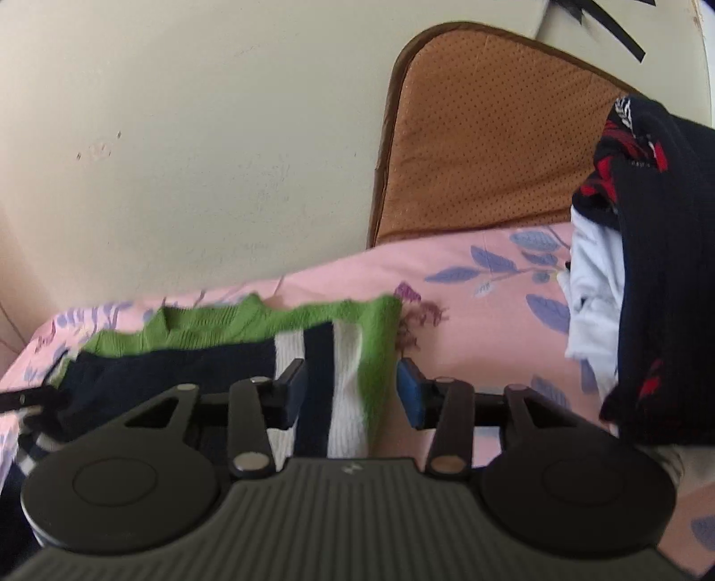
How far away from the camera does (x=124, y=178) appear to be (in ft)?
1.039

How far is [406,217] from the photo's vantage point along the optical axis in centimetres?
30.7

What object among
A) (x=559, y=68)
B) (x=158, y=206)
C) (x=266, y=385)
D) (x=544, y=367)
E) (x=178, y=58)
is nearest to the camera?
(x=266, y=385)

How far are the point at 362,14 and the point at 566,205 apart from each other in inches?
10.13

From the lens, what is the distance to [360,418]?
0.524ft

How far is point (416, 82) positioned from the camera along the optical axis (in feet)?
0.789

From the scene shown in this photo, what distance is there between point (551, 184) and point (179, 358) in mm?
365

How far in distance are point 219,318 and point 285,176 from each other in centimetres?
15.3

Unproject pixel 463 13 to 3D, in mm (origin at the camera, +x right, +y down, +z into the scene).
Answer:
(100, -240, 205)

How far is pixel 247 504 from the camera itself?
0.045 metres

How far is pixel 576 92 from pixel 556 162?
0.074 m

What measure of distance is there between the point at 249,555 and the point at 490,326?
198mm

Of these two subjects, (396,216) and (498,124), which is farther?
(396,216)

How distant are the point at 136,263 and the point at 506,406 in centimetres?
45.6

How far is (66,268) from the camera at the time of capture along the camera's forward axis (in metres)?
0.406

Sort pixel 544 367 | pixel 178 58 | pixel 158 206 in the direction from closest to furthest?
pixel 544 367 < pixel 178 58 < pixel 158 206

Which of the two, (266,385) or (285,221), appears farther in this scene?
(285,221)

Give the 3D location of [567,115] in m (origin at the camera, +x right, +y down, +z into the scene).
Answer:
(0.198, -0.156, 0.224)

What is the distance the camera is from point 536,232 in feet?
0.875

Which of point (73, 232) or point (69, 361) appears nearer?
point (69, 361)

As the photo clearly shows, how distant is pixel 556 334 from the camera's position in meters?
0.174

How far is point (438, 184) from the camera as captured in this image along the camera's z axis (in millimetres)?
286

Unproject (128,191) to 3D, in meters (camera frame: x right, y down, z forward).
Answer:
(-0.268, -0.116, 0.326)
